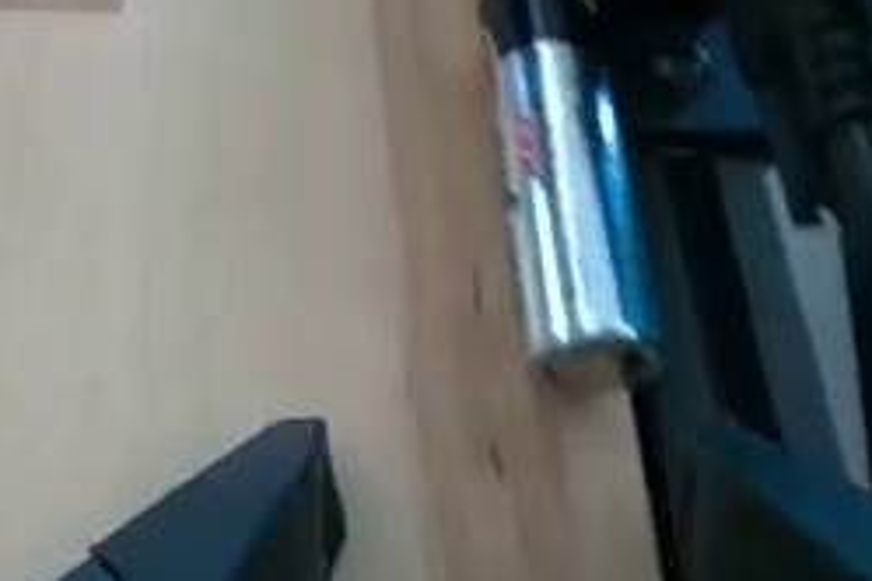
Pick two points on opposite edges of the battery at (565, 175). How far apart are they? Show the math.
Real size ≈ 1.2 cm
Edges: (505, 185), (626, 167)
Size in pixels = sqrt((626 - 505)^2 + (185 - 167)^2) = 122 px
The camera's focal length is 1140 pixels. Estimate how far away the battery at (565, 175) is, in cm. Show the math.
Distance = focal length * real size / size in pixels = 1140 * 1.2 / 122 = 11.2 cm
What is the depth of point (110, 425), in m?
0.111
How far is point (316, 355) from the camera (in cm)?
11.8
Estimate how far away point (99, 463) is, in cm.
10.9
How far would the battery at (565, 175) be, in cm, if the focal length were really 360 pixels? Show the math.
Distance = focal length * real size / size in pixels = 360 * 1.2 / 122 = 3.5 cm
